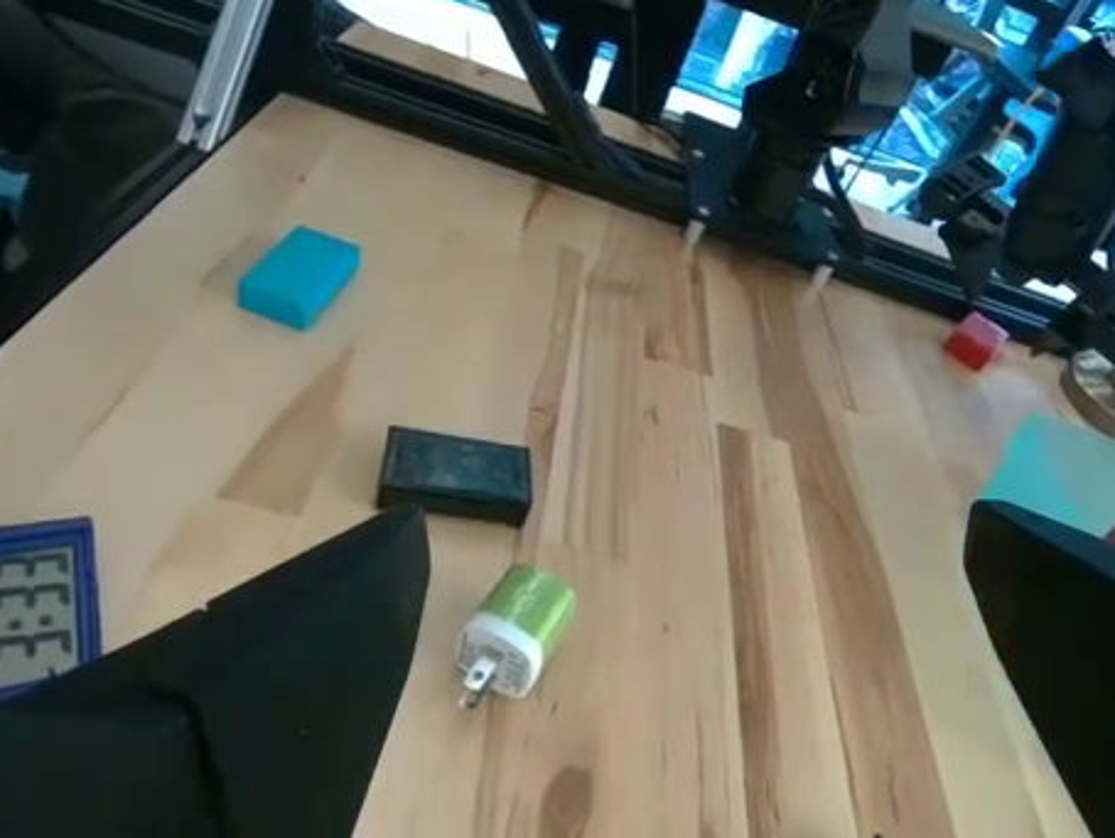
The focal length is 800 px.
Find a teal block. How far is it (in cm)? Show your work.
Pixel: (293, 283)
Opposite edges: (270, 251), (331, 304)
Span in pixels = sqrt((331 - 270)^2 + (304 - 251)^2) = 81 px
Actual span ≈ 4.2 cm
Depth = focal length * actual span / span in pixels = 800 * 4.2 / 81 = 41.5 cm
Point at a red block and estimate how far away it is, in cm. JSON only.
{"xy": [976, 342], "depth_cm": 60.4}
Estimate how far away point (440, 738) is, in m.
0.263
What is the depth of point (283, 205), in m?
0.453
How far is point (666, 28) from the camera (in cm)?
88.5
